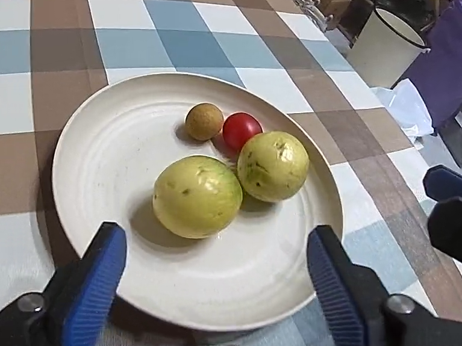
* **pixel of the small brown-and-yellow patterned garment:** small brown-and-yellow patterned garment not visible
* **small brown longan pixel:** (204,121)
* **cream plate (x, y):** (106,179)
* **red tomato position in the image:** (242,130)
